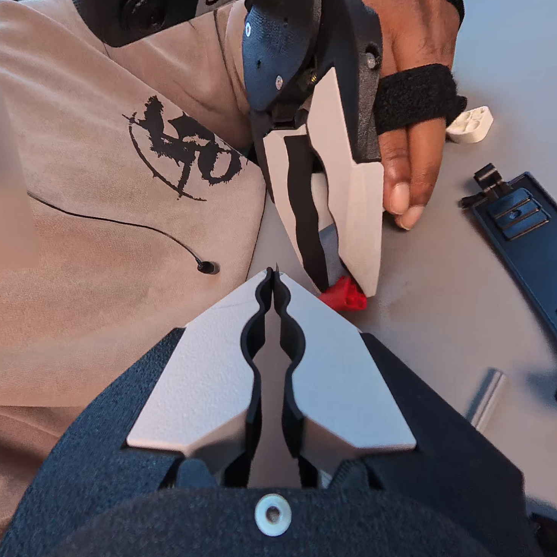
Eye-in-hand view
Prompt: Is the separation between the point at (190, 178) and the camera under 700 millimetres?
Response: Yep

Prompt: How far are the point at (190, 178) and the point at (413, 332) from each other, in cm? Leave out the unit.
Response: 25.9

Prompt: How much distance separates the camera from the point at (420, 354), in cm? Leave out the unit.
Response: 13.6

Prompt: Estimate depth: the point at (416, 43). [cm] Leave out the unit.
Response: 14.4

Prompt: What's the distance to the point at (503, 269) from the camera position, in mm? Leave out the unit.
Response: 127

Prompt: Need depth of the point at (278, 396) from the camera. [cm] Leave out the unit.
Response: 19.2

